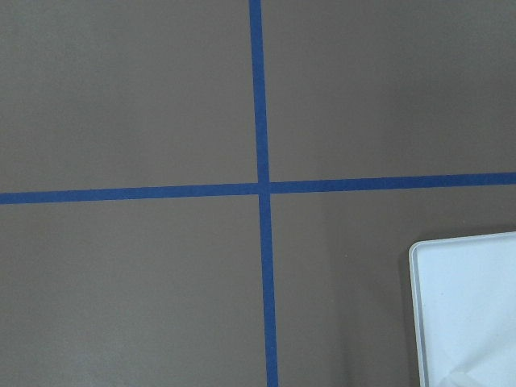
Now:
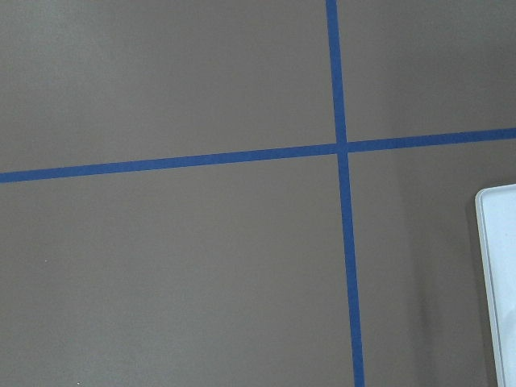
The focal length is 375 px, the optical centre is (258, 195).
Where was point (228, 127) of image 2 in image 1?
[140, 160]
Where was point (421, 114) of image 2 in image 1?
[352, 155]
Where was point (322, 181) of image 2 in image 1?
[240, 224]
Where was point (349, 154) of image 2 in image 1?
[271, 195]
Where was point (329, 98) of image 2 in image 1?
[251, 133]
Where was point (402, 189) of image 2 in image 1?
[328, 238]
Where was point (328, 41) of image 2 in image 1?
[252, 70]
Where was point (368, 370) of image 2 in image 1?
out of view
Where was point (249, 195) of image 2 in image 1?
[161, 236]
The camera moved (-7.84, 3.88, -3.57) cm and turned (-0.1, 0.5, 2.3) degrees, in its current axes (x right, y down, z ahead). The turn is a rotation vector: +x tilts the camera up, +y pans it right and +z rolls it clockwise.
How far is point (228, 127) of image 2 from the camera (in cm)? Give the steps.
In image 1: (140, 160)
Lens distortion: small
With the camera's turn undone = (140, 160) rotated by (0.1, -0.5, -2.3) degrees = (135, 164)
Disparity in x = 135 - 228 = -93 px
Pixels from centre = 135 - 258 = -123 px
Depth = (focal length * move right - pixels from centre * move ahead) / disparity = (375 * (-7.84) - (-123) * (-3.57)) / (-93) = (-2940 - 439.11) / (-93) = -3379.11 / (-93) = 36.3 cm
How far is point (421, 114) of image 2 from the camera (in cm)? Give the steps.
In image 1: (352, 155)
Lens distortion: small
With the camera's turn undone = (352, 155) rotated by (0.1, -0.5, -2.3) degrees = (347, 151)
Disparity in x = 347 - 421 = -74 px
Pixels from centre = 347 - 258 = 89 px
Depth = (focal length * move right - pixels from centre * move ahead) / disparity = (375 * (-7.84) - 89 * (-3.57)) / (-74) = (-2940 - (-317.73)) / (-74) = -2622.27 / (-74) = 35.4 cm
